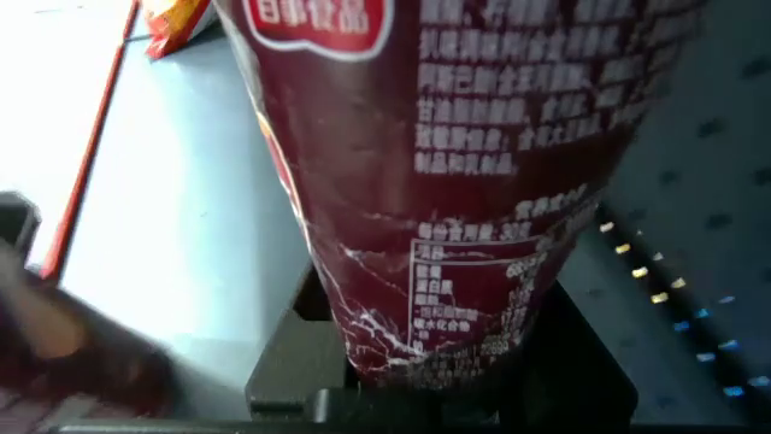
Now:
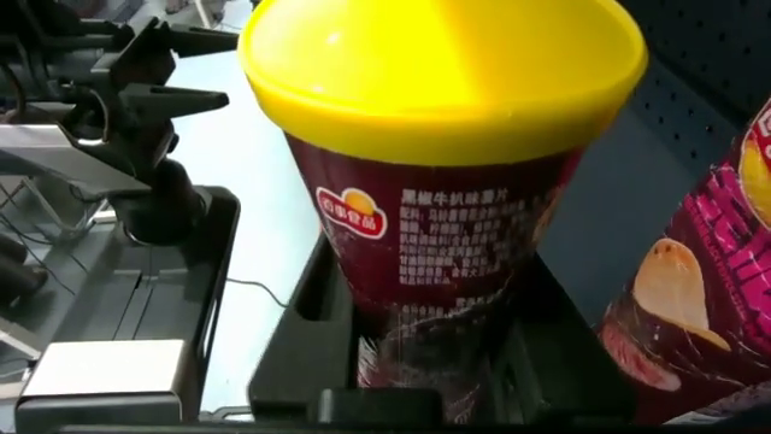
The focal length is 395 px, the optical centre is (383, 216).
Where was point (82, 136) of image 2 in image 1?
out of view
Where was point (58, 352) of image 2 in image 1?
out of view
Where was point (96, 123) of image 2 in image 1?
out of view
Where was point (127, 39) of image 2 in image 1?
out of view
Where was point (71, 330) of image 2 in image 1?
out of view
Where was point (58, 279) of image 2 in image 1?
out of view
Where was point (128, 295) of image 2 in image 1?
out of view
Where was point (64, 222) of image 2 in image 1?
out of view
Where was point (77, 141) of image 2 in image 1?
out of view
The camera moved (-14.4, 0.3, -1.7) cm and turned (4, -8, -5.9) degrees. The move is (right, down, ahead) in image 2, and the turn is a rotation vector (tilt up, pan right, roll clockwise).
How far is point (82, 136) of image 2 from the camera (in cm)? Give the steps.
In image 1: out of view, so can't triangulate
Depth ≈ 34.0 cm
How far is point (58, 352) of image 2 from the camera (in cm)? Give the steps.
In image 1: out of view, so can't triangulate
Depth ≈ 37.8 cm
